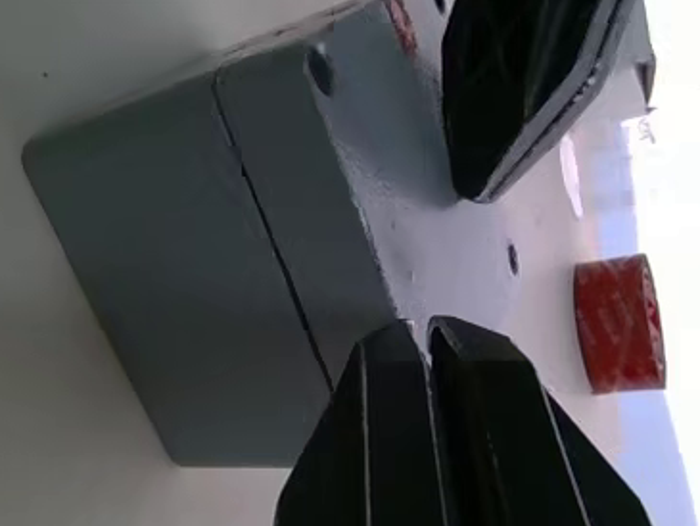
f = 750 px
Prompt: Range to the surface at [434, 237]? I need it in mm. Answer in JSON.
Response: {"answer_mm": 128}

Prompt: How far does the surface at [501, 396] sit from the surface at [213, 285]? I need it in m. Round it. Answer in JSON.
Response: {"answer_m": 0.06}

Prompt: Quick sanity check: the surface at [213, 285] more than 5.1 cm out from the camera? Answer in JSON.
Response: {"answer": true}

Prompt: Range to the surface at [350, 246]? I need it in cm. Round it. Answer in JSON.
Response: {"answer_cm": 11}

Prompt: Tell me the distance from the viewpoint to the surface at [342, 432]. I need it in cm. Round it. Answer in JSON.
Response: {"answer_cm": 7}

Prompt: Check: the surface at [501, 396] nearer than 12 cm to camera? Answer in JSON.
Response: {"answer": true}

